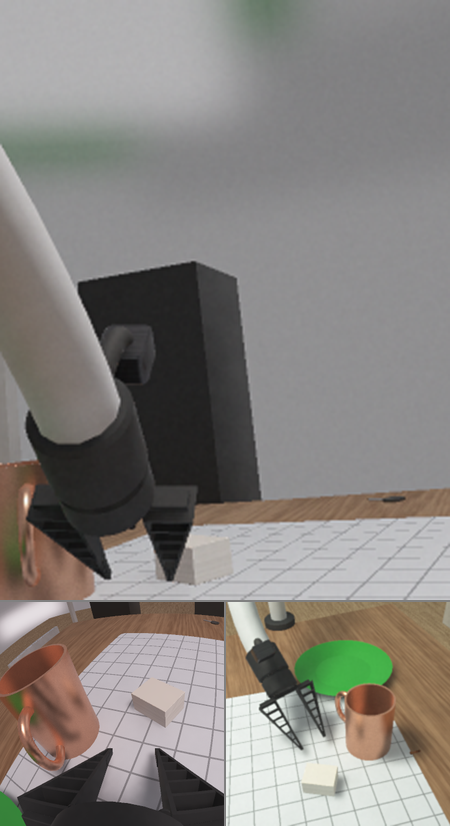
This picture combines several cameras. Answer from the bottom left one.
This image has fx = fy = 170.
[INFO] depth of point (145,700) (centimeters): 18.5
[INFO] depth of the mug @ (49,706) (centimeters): 13.8
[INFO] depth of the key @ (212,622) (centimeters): 37.0
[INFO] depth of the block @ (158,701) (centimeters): 17.9
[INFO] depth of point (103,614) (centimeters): 135.8
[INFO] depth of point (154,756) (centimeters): 16.8
